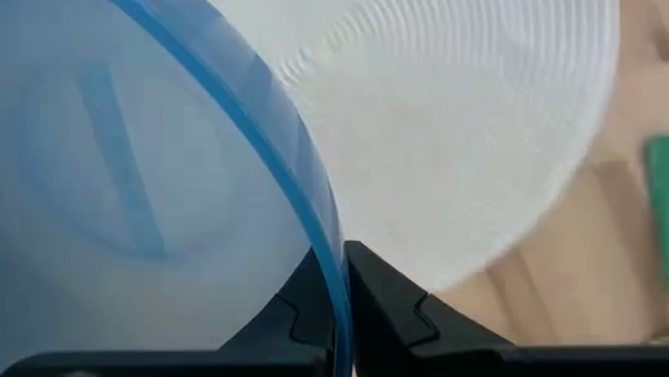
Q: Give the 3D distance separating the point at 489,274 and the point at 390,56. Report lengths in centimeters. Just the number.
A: 16.0
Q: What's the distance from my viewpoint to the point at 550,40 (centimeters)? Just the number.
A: 26.7
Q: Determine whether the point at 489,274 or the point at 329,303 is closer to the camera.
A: point at 329,303
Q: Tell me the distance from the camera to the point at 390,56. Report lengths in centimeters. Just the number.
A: 28.9
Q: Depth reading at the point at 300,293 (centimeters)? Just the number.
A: 7.6
